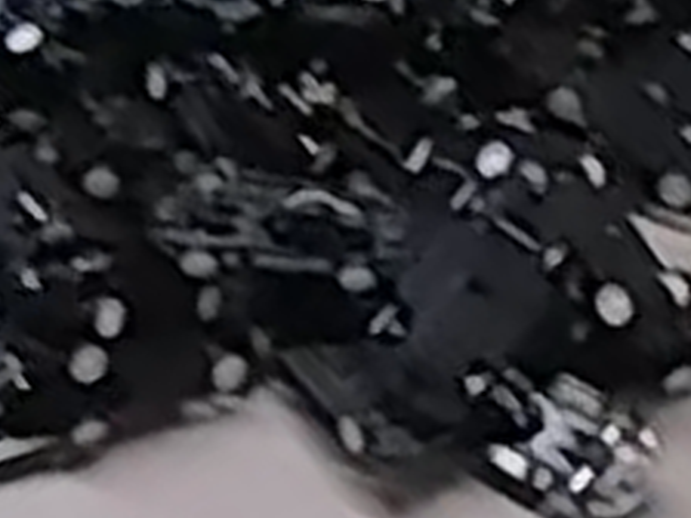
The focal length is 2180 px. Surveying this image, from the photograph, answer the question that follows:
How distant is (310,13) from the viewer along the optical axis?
587 mm

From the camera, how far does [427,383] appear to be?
1.711 feet

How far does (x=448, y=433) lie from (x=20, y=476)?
10.3cm

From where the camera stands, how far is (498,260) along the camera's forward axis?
0.537m

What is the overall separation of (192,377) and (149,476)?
0.027 m

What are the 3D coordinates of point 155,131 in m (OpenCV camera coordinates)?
(-0.050, -0.034, 0.575)

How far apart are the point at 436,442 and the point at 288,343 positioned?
0.045 metres

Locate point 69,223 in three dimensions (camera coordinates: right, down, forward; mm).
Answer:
(-70, -9, 553)

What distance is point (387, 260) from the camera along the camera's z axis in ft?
1.768

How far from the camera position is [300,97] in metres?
0.565

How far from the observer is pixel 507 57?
2.037 feet

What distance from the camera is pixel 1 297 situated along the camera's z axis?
21.03 inches

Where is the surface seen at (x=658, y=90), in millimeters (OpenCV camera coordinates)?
(89, -48, 631)

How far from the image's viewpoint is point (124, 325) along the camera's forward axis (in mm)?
524

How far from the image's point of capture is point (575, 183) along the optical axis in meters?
0.564
